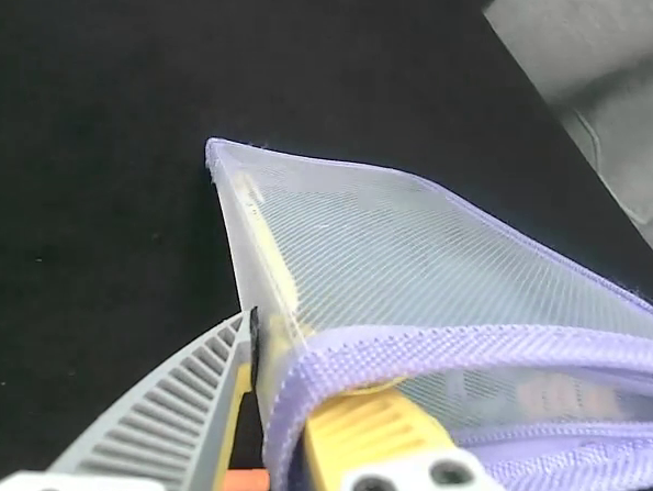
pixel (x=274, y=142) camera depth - 30 cm
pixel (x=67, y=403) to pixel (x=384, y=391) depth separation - 13 cm
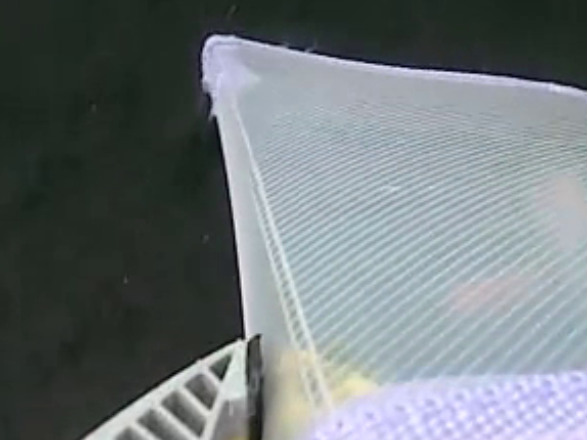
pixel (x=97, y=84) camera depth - 31 cm
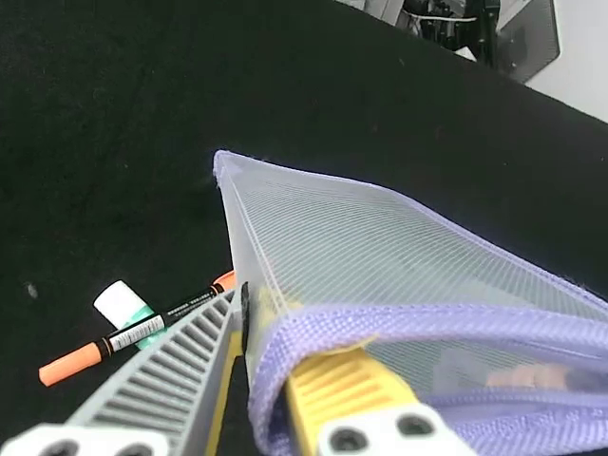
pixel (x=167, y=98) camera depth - 33 cm
